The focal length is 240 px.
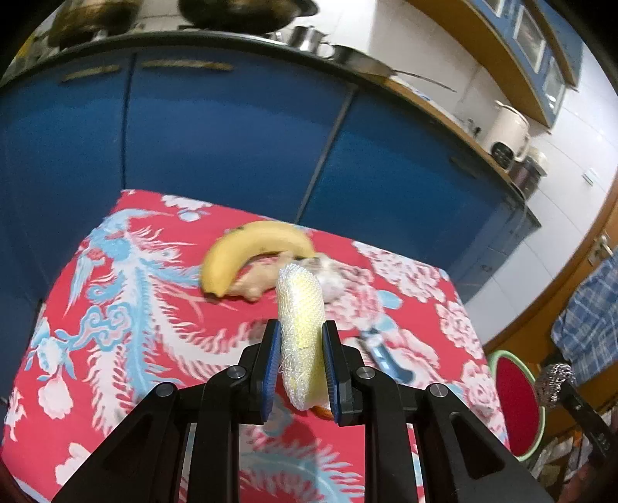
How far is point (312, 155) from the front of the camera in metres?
0.41

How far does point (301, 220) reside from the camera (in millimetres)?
519

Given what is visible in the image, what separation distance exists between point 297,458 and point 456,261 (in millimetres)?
917

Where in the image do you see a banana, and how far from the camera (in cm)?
(251, 247), 24.0 cm

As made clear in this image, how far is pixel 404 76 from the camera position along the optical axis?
2.235 ft

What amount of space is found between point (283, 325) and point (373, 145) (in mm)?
422

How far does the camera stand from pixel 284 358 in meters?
0.11

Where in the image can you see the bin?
(513, 402)

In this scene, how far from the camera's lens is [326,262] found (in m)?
0.24

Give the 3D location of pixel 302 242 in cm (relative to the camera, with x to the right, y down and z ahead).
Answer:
(-0.1, -2.5, 27.4)

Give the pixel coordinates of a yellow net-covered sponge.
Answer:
[301,313]

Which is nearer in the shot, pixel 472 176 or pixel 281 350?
pixel 281 350

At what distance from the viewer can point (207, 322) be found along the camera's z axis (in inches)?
7.45

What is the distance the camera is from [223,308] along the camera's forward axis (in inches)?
8.10

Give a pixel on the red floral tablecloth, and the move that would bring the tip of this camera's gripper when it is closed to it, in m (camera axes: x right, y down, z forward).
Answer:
[115, 309], offset (-0.165, 0.005, 0.028)

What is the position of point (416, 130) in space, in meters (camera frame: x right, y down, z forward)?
(0.232, -0.275, 0.396)

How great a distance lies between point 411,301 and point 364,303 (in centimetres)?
8.7

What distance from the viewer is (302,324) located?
116 mm

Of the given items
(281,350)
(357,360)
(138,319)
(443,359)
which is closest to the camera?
(357,360)

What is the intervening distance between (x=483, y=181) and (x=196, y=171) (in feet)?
2.44

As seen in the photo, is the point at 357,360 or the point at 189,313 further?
the point at 189,313
